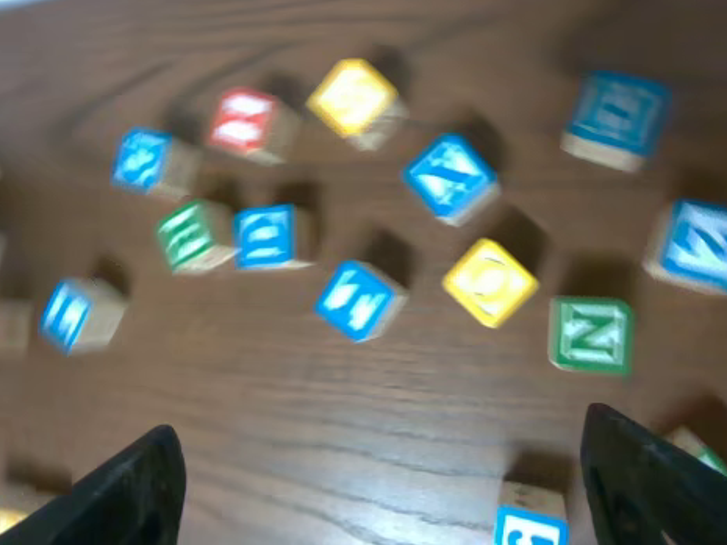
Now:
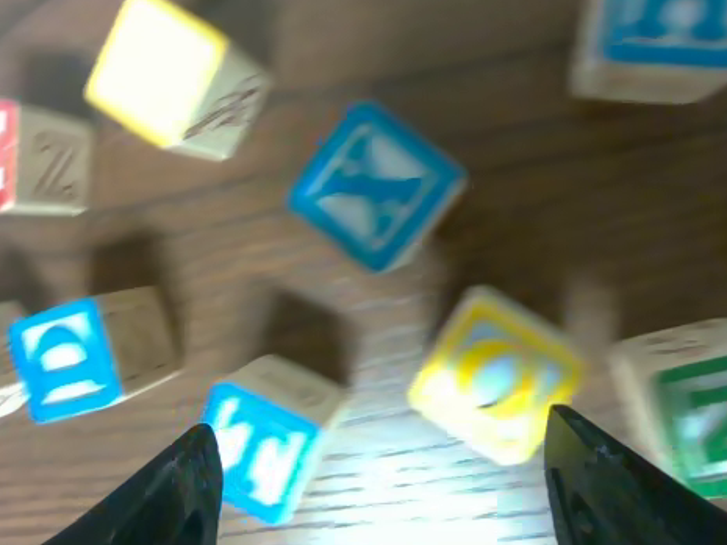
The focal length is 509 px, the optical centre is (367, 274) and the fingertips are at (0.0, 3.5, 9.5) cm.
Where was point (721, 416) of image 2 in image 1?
[585, 329]
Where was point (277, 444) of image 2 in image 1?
[369, 297]
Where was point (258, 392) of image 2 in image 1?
[368, 270]
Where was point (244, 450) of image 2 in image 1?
[351, 298]
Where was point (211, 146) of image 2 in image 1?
[364, 141]
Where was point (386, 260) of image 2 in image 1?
[446, 211]
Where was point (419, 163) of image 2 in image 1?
[476, 167]
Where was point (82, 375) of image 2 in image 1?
[273, 244]
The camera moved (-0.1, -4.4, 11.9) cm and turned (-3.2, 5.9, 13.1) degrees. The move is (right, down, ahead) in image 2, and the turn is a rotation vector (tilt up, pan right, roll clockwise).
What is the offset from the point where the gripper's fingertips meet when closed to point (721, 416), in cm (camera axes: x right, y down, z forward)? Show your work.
In image 1: (585, 329)
Lens distortion: small
Corrected for the turn = (585, 329) rotated by (3.2, -5.9, -13.1) degrees = (529, 256)
Shift in x = 529 - 721 = -192 px
Pixels from centre = 529 - 367 = 162 px
Depth = (focal length × move right - pixels from centre × move ahead) / shift = (509 × (-0.1) - 162 × 11.9) / (-192) = (-50.9 - 1927.8) / (-192) = -1978.7 / (-192) = 10.3 cm
Right of the camera = (x - centre x) × depth / focal length = (721 - 367) × 10.3 / 509 = 7.2 cm
Down from the camera = (y - centre y) × depth / focal length = (416 - 274) × 10.3 / 509 = 2.9 cm
From the fingertips = (right, down, depth) - fingertips = (7.2, 2.9, 10.3) - (0.0, 3.5, 9.5) = (7.2, -0.6, 0.8) cm
Between the fingers? no
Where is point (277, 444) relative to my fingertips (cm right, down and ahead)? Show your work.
In image 1: (369, 297)
Lens distortion: small
Corrected for the turn = (369, 297) rotated by (3.2, -5.9, -13.1) degrees = (319, 274)
Shift in y = 274 - 444 = -170 px
Pixels from centre = 274 - 274 = 0 px
Depth = (focal length × move down - pixels from centre × move ahead) / shift = (509 × (-4.4) - 0 × 11.9) / (-170) = (-2239.6 - 0) / (-170) = -2239.6 / (-170) = 13.2 cm
Right of the camera = (x - centre x) × depth / focal length = (277 - 367) × 13.2 / 509 = -2.3 cm
Down from the camera = (y - centre y) × depth / focal length = (444 - 274) × 13.2 / 509 = 4.4 cm
From the fingertips = (right, down, depth) - fingertips = (-2.3, 4.4, 13.2) - (0.0, 3.5, 9.5) = (-2.3, 0.9, 3.7) cm
Between the fingers? no
